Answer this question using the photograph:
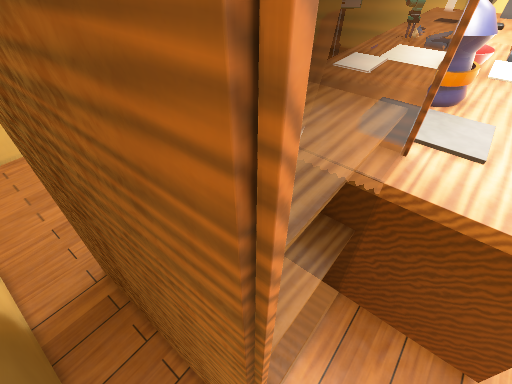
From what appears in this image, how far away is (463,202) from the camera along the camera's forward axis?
2.567 feet

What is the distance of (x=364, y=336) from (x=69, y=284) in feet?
5.641

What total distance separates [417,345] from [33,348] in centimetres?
187.7

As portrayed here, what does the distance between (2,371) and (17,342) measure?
0.348m

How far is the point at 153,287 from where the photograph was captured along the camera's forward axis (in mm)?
688

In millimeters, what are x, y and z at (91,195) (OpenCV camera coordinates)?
(-351, 7, 564)

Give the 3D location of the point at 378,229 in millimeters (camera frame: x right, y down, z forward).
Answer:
(512, 157, 1107)

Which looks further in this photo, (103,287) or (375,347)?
(103,287)

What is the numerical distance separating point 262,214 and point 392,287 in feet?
4.152

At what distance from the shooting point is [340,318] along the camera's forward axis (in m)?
1.460

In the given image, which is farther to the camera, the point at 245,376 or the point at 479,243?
the point at 479,243

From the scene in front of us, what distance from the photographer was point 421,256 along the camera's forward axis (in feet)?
3.418

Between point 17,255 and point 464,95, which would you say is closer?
point 464,95

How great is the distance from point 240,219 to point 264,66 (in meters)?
0.119

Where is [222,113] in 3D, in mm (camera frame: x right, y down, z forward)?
(-20, -46, 156)

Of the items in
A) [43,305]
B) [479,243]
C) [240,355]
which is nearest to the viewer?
[240,355]

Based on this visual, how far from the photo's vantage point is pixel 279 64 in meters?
0.136

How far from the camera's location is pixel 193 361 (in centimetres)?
103.4

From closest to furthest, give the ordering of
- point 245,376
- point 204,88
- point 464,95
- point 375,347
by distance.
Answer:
point 204,88
point 245,376
point 464,95
point 375,347

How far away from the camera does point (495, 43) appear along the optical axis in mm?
2186

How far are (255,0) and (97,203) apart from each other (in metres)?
0.567

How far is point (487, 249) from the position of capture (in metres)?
0.867

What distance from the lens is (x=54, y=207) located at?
2.073 meters
